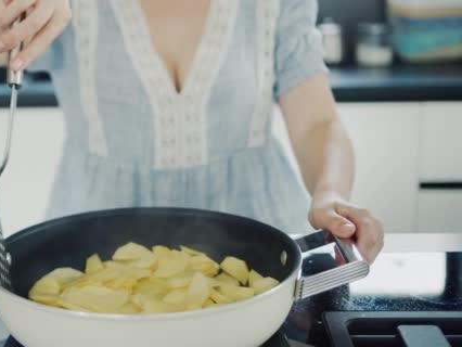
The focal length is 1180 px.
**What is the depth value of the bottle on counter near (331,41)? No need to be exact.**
9 feet

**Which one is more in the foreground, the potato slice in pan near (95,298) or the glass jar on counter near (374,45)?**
the potato slice in pan

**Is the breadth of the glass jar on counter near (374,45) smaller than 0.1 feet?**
no

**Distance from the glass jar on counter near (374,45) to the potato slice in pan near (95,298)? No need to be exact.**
5 feet

